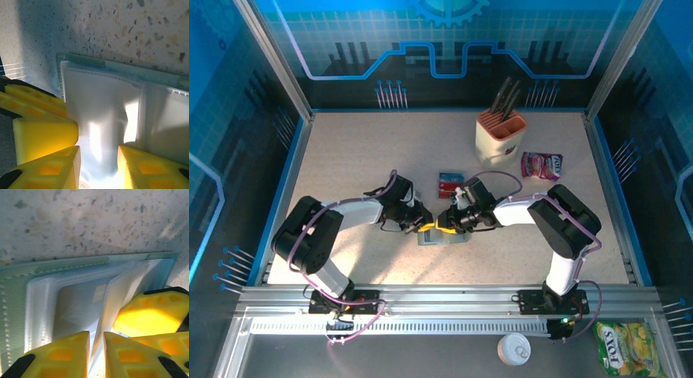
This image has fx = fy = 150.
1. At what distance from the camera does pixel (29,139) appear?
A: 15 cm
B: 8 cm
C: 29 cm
B: 8 cm
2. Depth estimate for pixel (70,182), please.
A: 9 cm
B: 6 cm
B: 6 cm
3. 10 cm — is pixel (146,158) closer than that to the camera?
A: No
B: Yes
B: Yes
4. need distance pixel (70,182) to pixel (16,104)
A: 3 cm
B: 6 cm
B: 6 cm
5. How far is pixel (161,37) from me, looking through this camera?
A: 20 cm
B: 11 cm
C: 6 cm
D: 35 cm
C: 6 cm
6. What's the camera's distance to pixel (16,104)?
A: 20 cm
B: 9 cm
B: 9 cm
